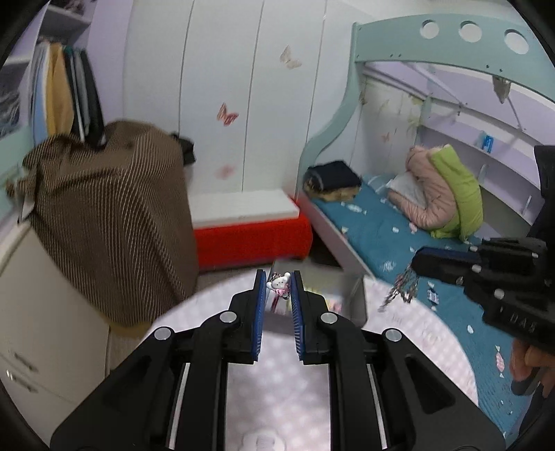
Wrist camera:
Can you tell me whether the point at <307, 98> or the point at <276, 401> is closer to the camera?
point at <276, 401>

Estimate, in the real 3D scene, the distance from the point at <321, 86> to the point at <307, 98>. (in mm) Number only.
123

Can you tell if the point at <261, 164> is more than 3000 millimeters away from the camera?
No.

Could you estimate how far the point at <250, 58> is from the camera (mm)? Number only.
917

Depth of the point at <107, 167> from the viewer (mm)? Number only.
406

Estimate the camera's range to the point at <134, 155>. (in mm) Number only.
484

